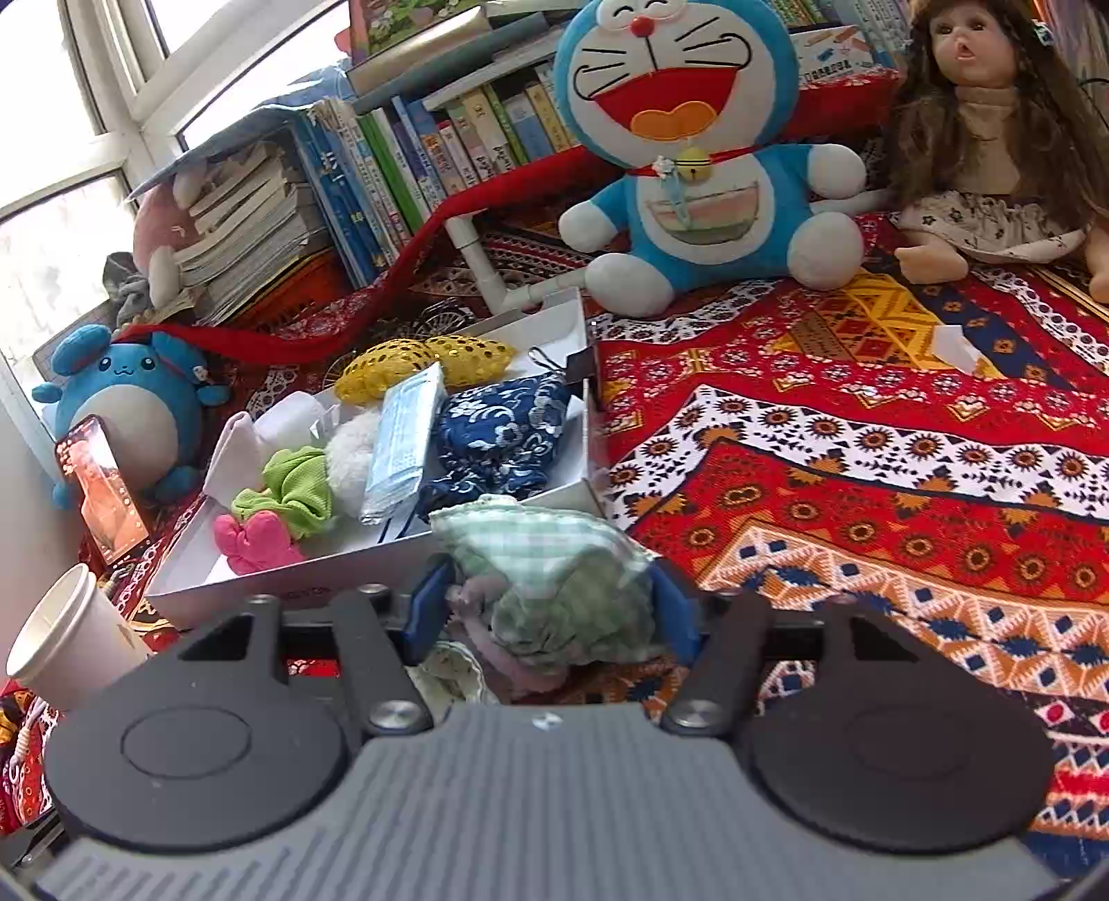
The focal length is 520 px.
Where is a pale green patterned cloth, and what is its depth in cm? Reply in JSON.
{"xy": [575, 601], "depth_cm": 11.9}
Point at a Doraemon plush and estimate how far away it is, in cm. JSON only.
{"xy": [679, 92], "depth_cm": 25.9}
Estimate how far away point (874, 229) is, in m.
0.324
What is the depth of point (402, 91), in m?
0.427
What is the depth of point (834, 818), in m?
0.034
